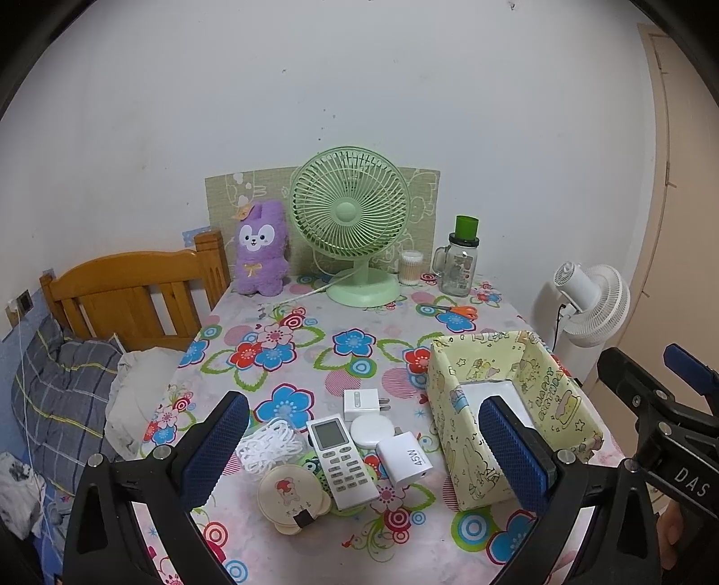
- pixel x=174, y=412 vs pixel x=194, y=125 nearer: Pixel x=174, y=412
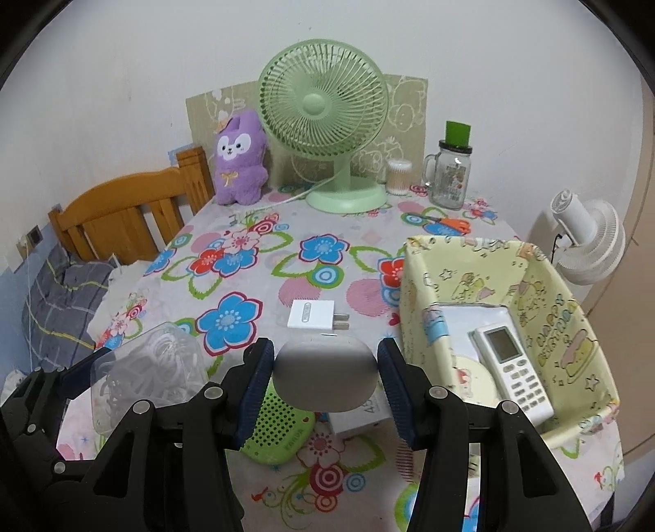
- pixel x=278, y=115 vs pixel x=332, y=341 nearer: Pixel x=332, y=341
